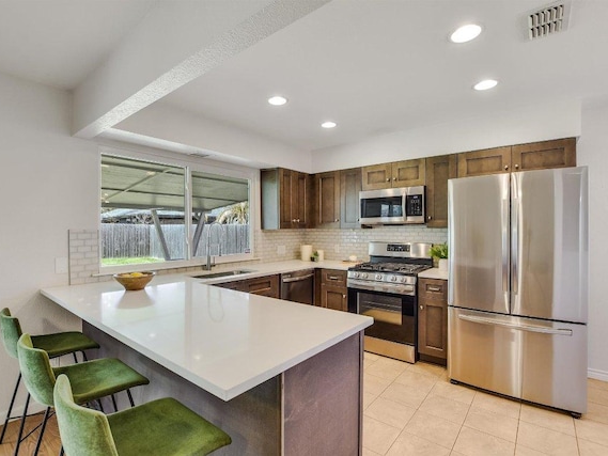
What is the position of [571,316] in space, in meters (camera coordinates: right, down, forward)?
(1.98, 0.66, 2.52)

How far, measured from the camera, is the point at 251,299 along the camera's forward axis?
6.90 ft

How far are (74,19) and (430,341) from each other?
12.2 ft

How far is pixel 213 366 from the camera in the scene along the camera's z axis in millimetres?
1103

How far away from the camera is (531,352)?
265cm

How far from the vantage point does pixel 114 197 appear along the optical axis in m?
2.96

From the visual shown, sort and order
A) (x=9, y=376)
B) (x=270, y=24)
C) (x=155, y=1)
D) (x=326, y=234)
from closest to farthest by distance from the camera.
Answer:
(x=270, y=24) → (x=155, y=1) → (x=9, y=376) → (x=326, y=234)

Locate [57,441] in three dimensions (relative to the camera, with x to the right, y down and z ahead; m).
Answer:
(-1.62, 1.40, 2.09)

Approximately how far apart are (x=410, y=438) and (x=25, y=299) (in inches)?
116

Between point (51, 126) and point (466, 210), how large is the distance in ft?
11.4

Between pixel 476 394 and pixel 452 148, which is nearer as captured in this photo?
pixel 476 394

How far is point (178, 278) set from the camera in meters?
3.09

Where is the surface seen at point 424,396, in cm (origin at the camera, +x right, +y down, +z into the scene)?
(100, 141, 277)

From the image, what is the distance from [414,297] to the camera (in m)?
3.37

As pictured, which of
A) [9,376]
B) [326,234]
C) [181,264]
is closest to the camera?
[9,376]

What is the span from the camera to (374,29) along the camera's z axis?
183 centimetres

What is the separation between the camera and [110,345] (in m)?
2.17

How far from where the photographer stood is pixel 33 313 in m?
2.41

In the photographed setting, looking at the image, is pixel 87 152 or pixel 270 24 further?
pixel 87 152

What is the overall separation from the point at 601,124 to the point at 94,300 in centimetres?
446

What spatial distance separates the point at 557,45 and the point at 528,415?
2564 mm

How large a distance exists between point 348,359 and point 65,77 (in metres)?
2.74

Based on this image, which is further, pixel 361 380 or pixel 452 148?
pixel 452 148
